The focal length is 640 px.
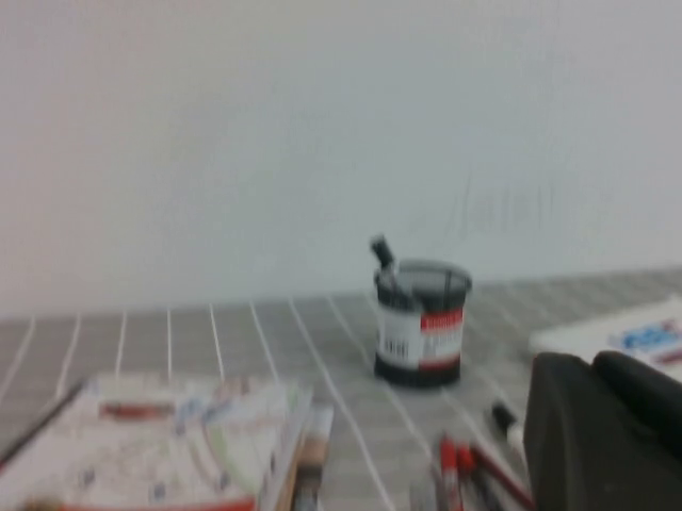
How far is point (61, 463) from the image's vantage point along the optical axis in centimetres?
43.7

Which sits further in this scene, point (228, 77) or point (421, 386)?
point (228, 77)

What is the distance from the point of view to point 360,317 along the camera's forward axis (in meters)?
0.74

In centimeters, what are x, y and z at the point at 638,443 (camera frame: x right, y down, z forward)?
(3.7, 2.2, 7.8)

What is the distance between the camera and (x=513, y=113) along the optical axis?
79.6cm

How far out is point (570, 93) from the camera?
2.636 ft

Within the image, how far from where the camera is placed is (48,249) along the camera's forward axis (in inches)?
28.93

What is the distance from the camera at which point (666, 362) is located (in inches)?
23.25

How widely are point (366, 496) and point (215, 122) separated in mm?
449

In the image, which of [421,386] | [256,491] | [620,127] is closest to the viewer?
[256,491]

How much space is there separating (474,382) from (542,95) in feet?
1.30

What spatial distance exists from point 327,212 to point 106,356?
0.992 ft

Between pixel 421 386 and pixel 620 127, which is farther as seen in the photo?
pixel 620 127

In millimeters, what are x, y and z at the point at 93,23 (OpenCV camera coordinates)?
(-245, -245, 663)

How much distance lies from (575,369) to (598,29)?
0.79m

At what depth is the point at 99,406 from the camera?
508mm

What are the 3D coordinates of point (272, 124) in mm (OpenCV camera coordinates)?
(-70, -160, 737)

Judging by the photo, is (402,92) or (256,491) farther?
(402,92)

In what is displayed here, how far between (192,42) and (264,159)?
5.77 inches

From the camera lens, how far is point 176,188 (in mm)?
740

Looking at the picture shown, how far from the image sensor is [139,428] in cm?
47.6

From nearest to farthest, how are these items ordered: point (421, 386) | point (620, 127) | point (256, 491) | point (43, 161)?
point (256, 491) → point (421, 386) → point (43, 161) → point (620, 127)

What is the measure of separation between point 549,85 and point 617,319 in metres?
0.30
